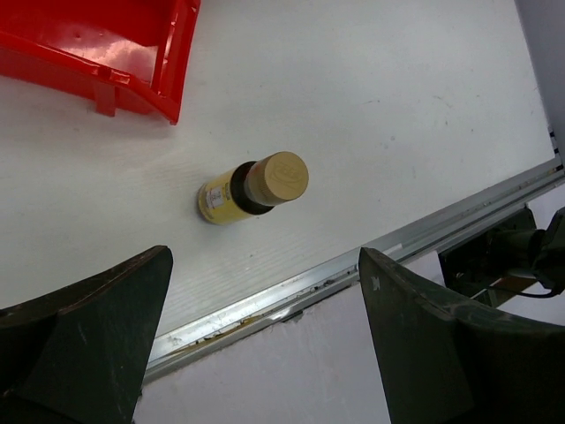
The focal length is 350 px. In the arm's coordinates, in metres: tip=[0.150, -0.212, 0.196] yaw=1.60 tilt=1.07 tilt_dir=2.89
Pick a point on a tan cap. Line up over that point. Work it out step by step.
Tan cap: pixel (277, 180)
Where the gripper would land: (179, 255)
Gap right in the picture ≈ 0.022 m
Gap up in the picture ≈ 0.040 m
Picture right, in the arm's axes = (cos(yaw), sin(yaw)) = (cos(1.60), sin(1.60)) = (-0.029, 1.000)
Picture up, in the arm's axes = (-sin(yaw), cos(yaw)) = (-1.000, -0.029)
Move = gap right × picture right + gap up × picture up = 0.022 × (-0.029, 1.000) + 0.040 × (-1.000, -0.029) = (-0.041, 0.021) m
New position = tip + move = (0.150, -0.212) + (-0.041, 0.021) = (0.109, -0.191) m
Length of the move = √((-0.041)² + 0.021²) = 0.046 m
Lined up already (within 0.02 m)? 0.046 ≥ 0.02, so no
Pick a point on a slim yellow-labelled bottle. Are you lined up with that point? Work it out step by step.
Slim yellow-labelled bottle: pixel (245, 192)
Where the gripper would land: (179, 255)
Gap right in the picture ≈ 0.017 m
Gap up in the picture ≈ 0.040 m
Picture right, in the arm's axes = (cos(yaw), sin(yaw)) = (cos(1.60), sin(1.60)) = (-0.029, 1.000)
Picture up, in the arm's axes = (-sin(yaw), cos(yaw)) = (-1.000, -0.029)
Move = gap right × picture right + gap up × picture up = 0.017 × (-0.029, 1.000) + 0.040 × (-1.000, -0.029) = (-0.040, 0.016) m
New position = tip + move = (0.150, -0.212) + (-0.040, 0.016) = (0.110, -0.196) m
Length of the move = √((-0.040)² + 0.016²) = 0.043 m
Lined up (within 0.02 m)? 0.043 ≥ 0.02, so no
